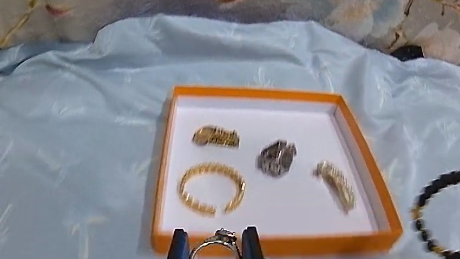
### For the orange-rimmed tray at [367, 160], the stationary target, which direction must the gold watch at [217, 137] be moved horizontally in the image?
right

### Horizontally in the photo, is the path from the silver watch at [276, 157] to the orange-rimmed tray at [367, 160] to the right or to the left?
right

### Is the width of the silver watch at [276, 157] over 0.07 metres? Yes or no?
no

